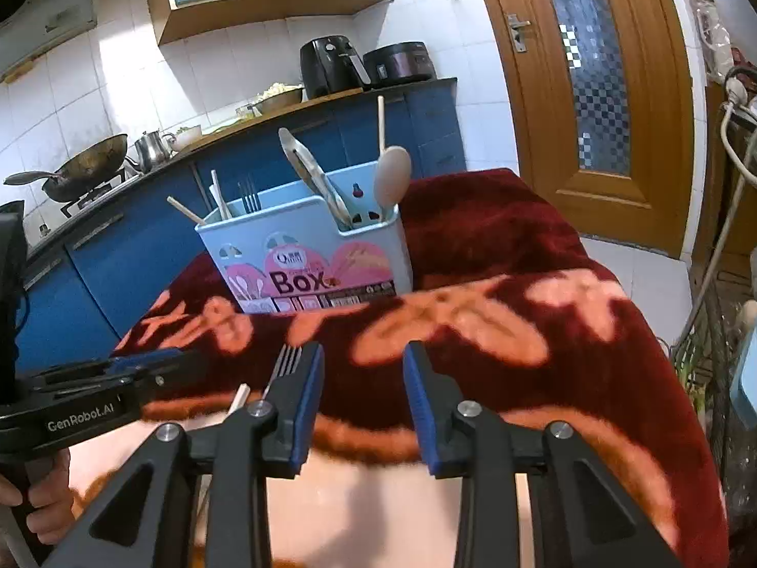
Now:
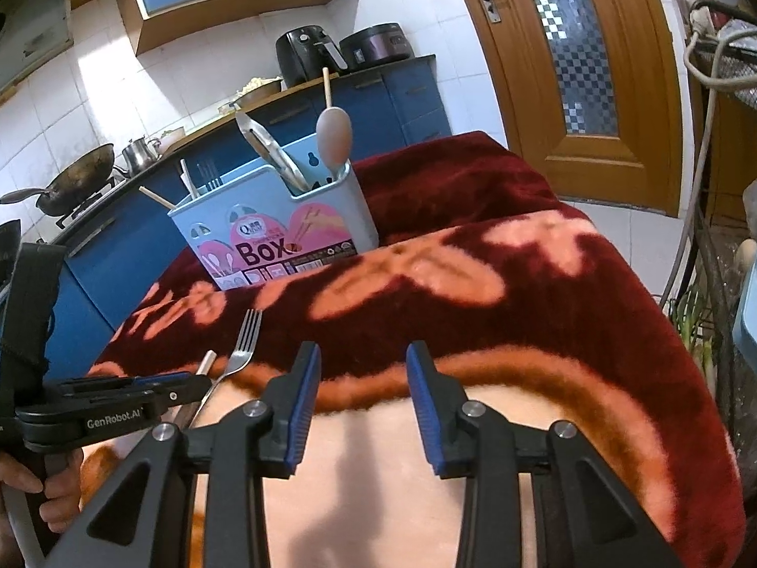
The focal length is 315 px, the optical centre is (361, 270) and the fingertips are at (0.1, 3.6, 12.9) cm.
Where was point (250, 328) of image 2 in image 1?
[287, 366]
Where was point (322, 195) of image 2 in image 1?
[370, 233]
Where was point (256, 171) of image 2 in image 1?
[304, 202]
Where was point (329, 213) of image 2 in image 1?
[375, 252]
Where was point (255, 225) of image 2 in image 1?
[294, 255]
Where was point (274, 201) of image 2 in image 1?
[318, 234]
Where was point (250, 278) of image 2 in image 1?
[279, 306]
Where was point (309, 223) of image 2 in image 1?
[353, 260]
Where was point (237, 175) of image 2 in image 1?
[280, 201]
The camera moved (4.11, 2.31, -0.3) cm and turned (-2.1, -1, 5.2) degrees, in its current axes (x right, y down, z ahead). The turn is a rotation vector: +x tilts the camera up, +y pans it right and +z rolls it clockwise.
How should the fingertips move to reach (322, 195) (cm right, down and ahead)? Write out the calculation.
In image 1: (370, 233)
Lens distortion: small
Corrected for the turn = (370, 233) rotated by (2.1, 1, -5.2) degrees = (372, 220)
Disparity in x = 372 − 322 = 50 px
Pixels from centre = 372 − 361 = 11 px
Depth = (focal length × move right − pixels from centre × move ahead) ÷ disparity = (315 × 4.11 − 11 × (-0.3)) ÷ 50 = (1294.65 − (-3.3)) ÷ 50 = 1297.95 ÷ 50 = 26.0 cm
Right of the camera ≈ -3.3 cm
Down from the camera ≈ -6.3 cm
From the fingertips = (right, down, depth) − fingertips = (-3.3, -6.3, 26.0) − (0.1, 3.6, 12.9) = (-3.4, -9.9, 13.1) cm
Would the fingertips close on that exact spot? no
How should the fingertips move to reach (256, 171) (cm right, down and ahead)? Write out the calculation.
In image 1: (304, 202)
Lens distortion: too large to triangulate
Depth ≈ 23.8 cm
Right of the camera ≈ -8.5 cm
Down from the camera ≈ -8.0 cm
From the fingertips = (right, down, depth) − fingertips = (-8.5, -8.0, 23.8) − (0.1, 3.6, 12.9) = (-8.6, -11.6, 10.9) cm
Would the fingertips close on that exact spot? no
